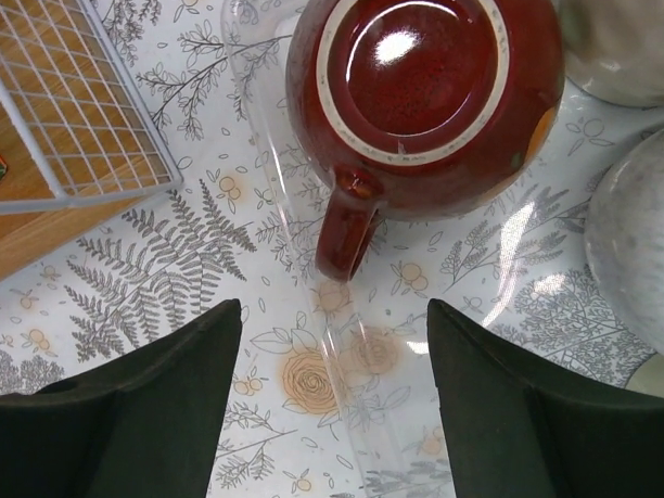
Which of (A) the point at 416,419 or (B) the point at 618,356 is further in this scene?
(A) the point at 416,419

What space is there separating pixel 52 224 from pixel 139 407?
218 millimetres

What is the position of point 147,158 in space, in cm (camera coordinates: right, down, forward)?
(-9.4, -4.6, 21.6)

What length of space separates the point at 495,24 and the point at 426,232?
113 millimetres

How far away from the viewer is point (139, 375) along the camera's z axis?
3.28 inches

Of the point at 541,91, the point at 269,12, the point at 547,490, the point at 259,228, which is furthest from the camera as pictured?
the point at 259,228

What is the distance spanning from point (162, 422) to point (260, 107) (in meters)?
0.171

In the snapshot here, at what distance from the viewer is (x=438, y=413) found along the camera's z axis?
23.8 cm

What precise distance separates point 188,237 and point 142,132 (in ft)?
0.198

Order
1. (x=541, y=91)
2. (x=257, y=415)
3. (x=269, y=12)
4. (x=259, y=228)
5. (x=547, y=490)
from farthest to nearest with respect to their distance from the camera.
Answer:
(x=257, y=415), (x=259, y=228), (x=269, y=12), (x=541, y=91), (x=547, y=490)

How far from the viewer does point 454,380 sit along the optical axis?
11.5cm

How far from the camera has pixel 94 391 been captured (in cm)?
7.3

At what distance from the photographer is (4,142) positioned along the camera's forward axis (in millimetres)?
239

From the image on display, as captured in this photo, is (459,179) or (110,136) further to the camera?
(110,136)

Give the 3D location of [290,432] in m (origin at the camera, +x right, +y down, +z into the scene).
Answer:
(-0.026, 0.114, 0.263)

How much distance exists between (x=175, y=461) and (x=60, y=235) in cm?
20.7

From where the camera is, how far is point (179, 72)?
22.2 centimetres

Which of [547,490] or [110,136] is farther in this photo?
[110,136]

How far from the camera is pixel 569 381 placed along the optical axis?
79mm

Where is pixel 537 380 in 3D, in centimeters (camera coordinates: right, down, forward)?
(3.9, 2.5, 7.9)

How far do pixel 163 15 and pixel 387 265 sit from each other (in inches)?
6.75

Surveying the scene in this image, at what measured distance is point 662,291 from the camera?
12.8cm

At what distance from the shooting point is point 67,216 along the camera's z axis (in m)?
0.243
